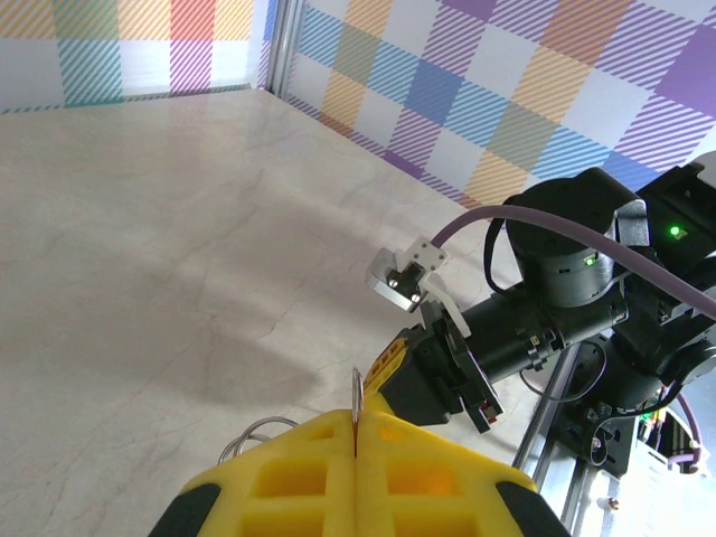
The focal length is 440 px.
Comparing point <371, 417> and point <134, 244>, the smaller distance from the camera belongs to point <371, 417>.
Along the depth axis, point <383, 227> lies beyond point <314, 261> by 102 millimeters.
Measured from the camera, point <655, 519> sits behind point <72, 387> by 60 millimeters.
A straight line from point <314, 261> to point <371, 417> would be 427 millimeters long.
The depth of point <201, 413> is 327 millimeters.
Going straight from point <72, 387> to point <383, 227> covers 411 millimeters.
